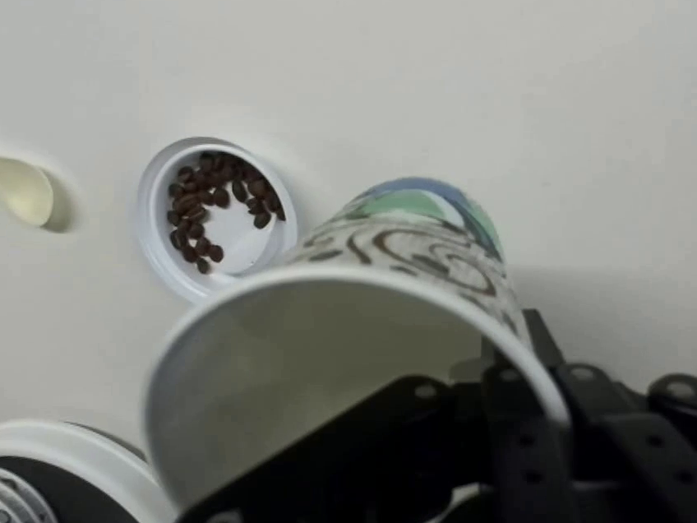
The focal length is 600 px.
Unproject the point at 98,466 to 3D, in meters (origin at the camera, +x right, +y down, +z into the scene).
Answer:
(-0.153, 0.127, 0.386)

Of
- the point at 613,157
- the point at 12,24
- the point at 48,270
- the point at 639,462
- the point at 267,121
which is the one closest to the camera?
the point at 639,462

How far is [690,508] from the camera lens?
3.01 inches

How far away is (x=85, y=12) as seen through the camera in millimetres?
337

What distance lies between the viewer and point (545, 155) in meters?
0.275

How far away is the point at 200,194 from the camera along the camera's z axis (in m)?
0.337

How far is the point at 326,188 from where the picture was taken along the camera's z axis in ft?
1.041

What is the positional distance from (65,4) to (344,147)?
0.558 ft

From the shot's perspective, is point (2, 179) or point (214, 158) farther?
point (2, 179)

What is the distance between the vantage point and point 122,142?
0.350 meters

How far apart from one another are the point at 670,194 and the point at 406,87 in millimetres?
132

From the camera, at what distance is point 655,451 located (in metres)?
0.090

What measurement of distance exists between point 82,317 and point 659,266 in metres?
0.339

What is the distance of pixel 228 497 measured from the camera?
93mm

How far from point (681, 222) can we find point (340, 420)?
220 mm

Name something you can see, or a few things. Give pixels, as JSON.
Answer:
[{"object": "cup", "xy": [402, 237]}]

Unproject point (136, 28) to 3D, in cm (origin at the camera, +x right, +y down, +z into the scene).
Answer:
(-10.9, -12.1, 32.9)

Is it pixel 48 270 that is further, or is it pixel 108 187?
pixel 48 270
